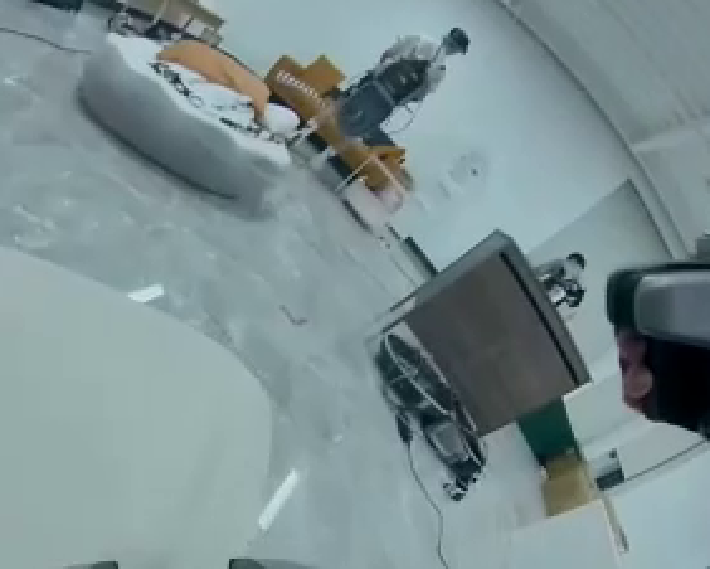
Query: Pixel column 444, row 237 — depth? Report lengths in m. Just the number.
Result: 4.96
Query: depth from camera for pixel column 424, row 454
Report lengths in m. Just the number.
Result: 1.62
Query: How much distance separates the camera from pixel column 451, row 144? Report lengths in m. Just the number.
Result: 4.71
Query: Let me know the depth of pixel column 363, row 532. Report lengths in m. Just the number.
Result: 0.97
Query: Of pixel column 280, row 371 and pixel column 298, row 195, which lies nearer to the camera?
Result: pixel column 280, row 371
